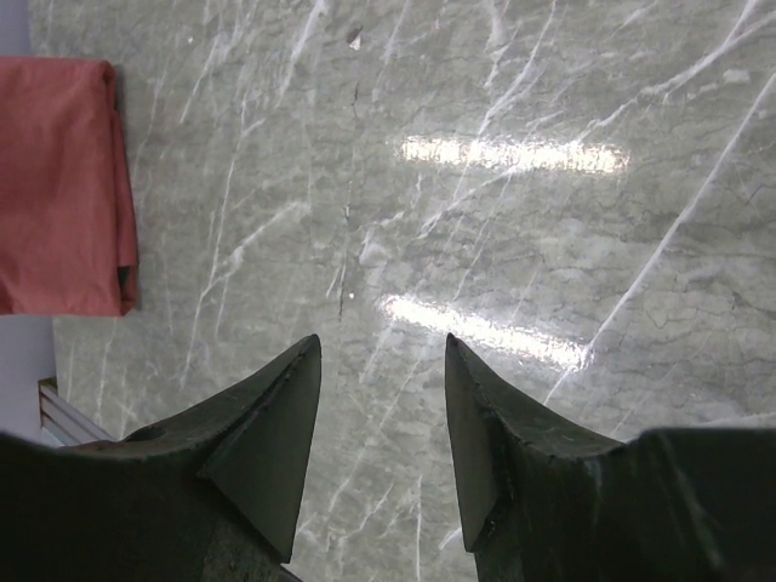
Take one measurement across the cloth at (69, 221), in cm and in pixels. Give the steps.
Physical span ≈ 24.4 cm
Endpoints: (69, 60), (69, 313)
Span in the image = 313 − 60 = 253 px
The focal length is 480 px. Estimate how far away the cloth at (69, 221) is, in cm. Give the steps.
Distance = focal length × physical span / span in the image = 480 × 24.4 / 253 = 46.3 cm
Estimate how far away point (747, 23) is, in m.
0.186
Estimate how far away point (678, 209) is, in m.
0.207
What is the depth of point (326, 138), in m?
0.316
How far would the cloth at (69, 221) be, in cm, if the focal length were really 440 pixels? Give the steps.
Distance = focal length × physical span / span in the image = 440 × 24.4 / 253 = 42.4 cm
